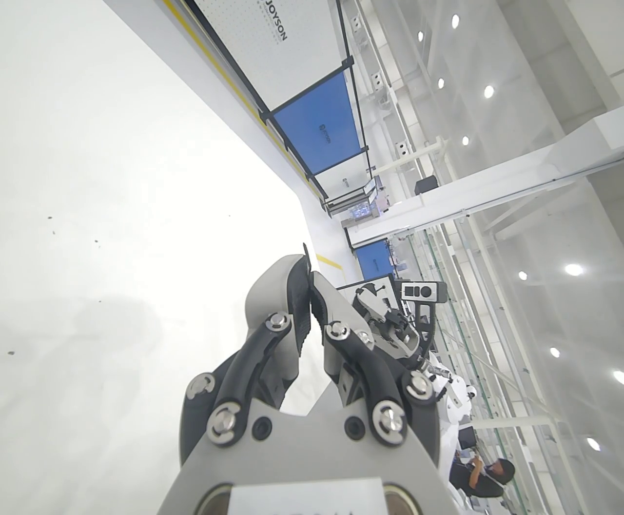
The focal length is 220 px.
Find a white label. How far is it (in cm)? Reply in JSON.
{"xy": [341, 496], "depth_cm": 4.5}
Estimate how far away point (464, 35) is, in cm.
342.6
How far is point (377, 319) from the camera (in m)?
0.29
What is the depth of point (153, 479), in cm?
16.7
